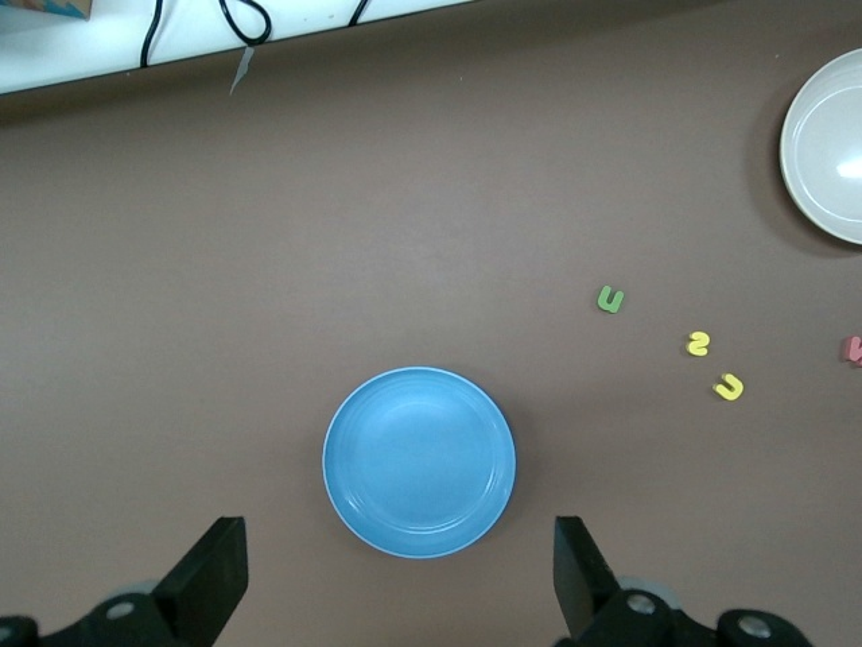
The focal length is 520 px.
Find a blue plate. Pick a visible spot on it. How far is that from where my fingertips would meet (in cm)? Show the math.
Where the fingertips would meet: at (402, 526), depth ≈ 16.4 cm
Blue plate: at (418, 448), depth ≈ 55.2 cm
Ahead = object depth - fingertip depth = 55.2 - 16.4 = 38.8 cm
Right of the fingertips ≈ -0.8 cm
Down from the fingertips ≈ 6.3 cm
Straight-line distance = √(ahead² + right² + down²) = √(38.8² + (-0.8)² + 6.3²) = 39.3 cm
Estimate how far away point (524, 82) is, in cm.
54.9
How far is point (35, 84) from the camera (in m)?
0.568
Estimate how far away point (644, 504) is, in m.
0.551
